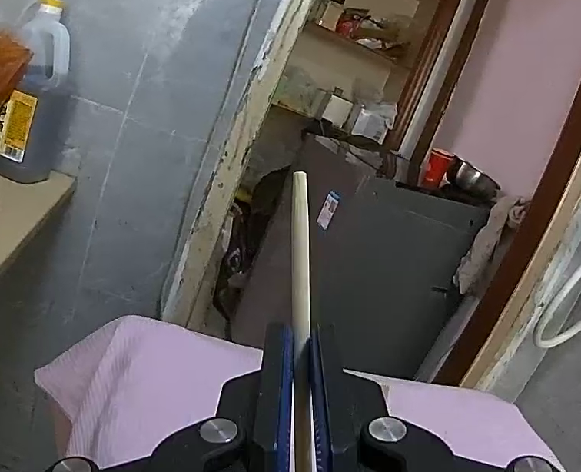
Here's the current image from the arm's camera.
Checking pixel (283, 24) against pixel (24, 437), the one with less depth is pixel (283, 24).
The z-distance from the camera to pixel (415, 25) is 1991 mm.
Along the camera's viewing axis, pixel (24, 30) is 528 mm out.
Pixel (200, 48) has a depth from the camera of 651 mm.
The camera is separated from pixel (328, 292) by 1265 mm.
distance from pixel (283, 24) to pixel (283, 462) is roughly 688 mm
The camera sees pixel (283, 462) at a depth of 78 mm.
